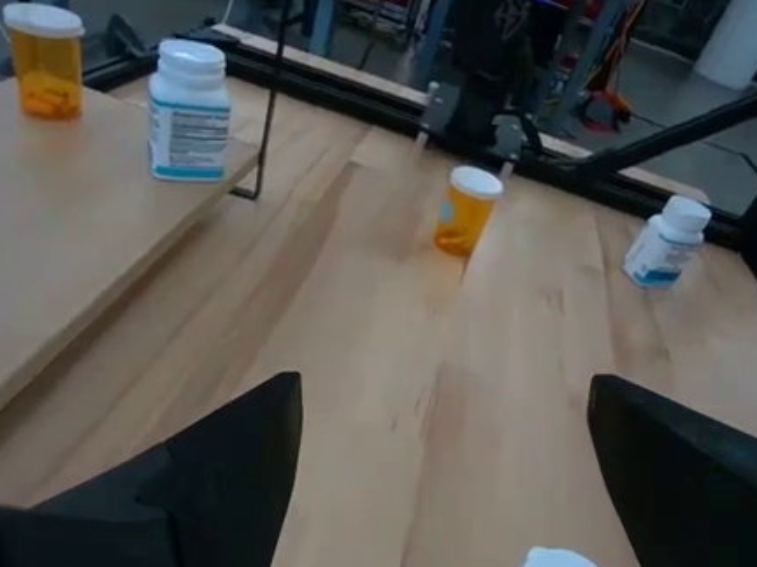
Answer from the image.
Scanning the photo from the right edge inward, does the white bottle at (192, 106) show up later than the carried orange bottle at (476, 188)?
Yes.

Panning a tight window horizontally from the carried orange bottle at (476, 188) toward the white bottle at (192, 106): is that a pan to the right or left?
Left.

